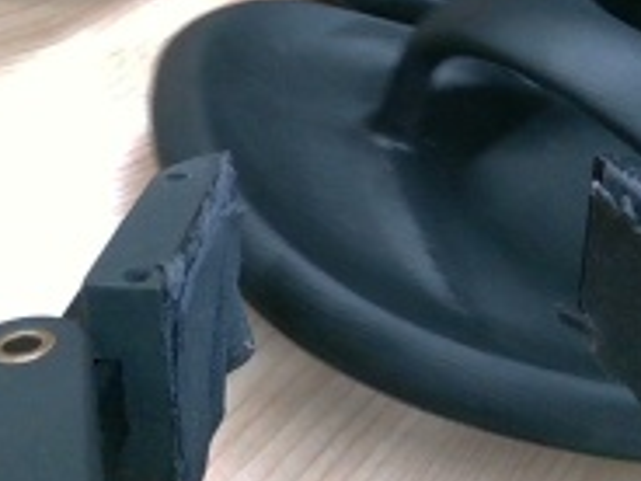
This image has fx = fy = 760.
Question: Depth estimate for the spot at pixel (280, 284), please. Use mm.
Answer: 148 millimeters from the camera.

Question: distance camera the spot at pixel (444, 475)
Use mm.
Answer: I'd say 187 millimeters.

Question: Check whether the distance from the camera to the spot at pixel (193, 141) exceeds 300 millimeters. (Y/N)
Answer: N

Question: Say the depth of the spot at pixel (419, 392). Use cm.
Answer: Depth: 14.6 centimeters.

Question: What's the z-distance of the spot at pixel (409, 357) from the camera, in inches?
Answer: 5.7 inches or so.

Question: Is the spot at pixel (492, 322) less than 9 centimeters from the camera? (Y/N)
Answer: N

